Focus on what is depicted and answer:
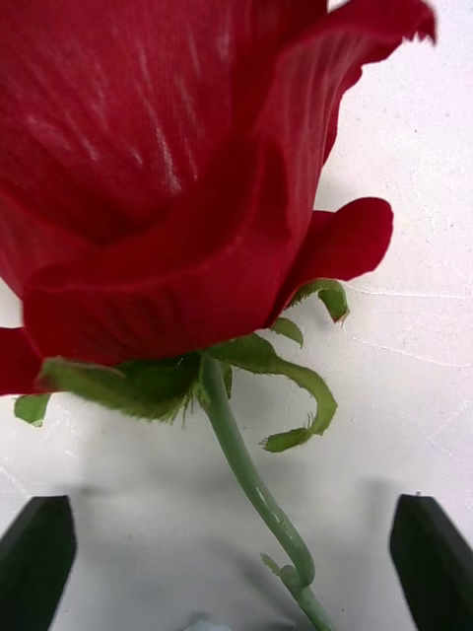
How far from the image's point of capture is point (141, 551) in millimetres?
123

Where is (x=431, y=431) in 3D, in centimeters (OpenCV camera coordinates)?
(6.4, 3.8, 12.5)

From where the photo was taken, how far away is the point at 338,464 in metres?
0.124

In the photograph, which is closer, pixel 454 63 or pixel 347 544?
pixel 454 63

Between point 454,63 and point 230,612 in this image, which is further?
point 230,612

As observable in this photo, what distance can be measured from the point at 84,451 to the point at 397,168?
0.404 ft

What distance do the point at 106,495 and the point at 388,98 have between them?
142 mm

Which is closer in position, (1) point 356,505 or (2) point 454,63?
(2) point 454,63

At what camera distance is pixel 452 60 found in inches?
4.13

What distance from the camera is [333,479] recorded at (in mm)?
125

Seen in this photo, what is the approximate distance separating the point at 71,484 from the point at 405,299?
11.6cm

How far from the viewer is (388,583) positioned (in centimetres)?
13.5

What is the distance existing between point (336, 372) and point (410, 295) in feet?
0.105

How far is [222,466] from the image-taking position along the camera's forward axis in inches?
4.74

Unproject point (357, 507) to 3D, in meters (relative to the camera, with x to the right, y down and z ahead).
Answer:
(0.041, 0.064, 0.128)

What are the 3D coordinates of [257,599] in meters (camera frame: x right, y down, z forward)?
(0.008, 0.097, 0.131)

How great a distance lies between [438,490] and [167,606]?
99mm

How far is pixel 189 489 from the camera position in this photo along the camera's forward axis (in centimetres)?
12.1

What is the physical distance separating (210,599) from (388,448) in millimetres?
79

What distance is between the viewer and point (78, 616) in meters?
0.125

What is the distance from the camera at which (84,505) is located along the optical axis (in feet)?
0.388
